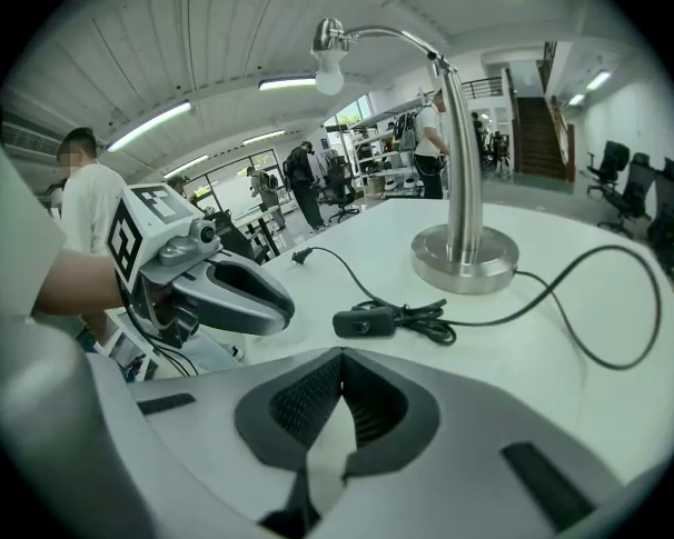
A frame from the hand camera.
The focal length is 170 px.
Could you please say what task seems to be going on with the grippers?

Handling a lamp and its cord

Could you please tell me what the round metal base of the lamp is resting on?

A white table

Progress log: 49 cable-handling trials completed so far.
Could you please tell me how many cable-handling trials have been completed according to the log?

The log says 49 trials have been completed.

How much further from the lens than the point at (226,301) is the point at (196,173) (centimetres)?

353.7 centimeters.

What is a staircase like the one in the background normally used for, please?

Moving between floors

